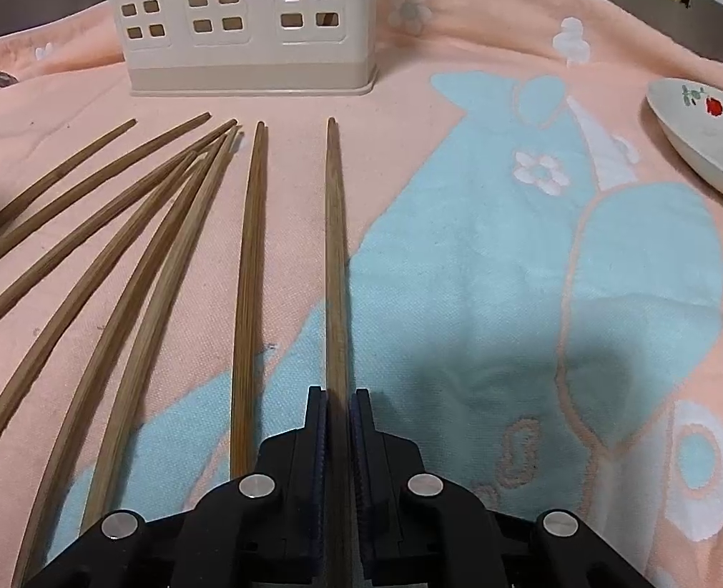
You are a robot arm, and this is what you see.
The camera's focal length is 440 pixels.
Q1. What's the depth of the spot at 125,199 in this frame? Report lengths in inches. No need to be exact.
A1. approximately 8in

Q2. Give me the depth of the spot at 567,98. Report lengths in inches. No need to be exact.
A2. approximately 11in

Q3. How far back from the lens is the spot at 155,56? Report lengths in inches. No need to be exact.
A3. approximately 10in

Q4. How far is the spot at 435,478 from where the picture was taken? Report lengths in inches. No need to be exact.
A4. approximately 3in

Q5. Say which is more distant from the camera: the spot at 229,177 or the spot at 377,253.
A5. the spot at 229,177

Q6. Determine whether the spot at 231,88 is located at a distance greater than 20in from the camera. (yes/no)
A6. no

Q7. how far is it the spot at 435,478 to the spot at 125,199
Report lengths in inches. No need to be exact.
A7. approximately 8in

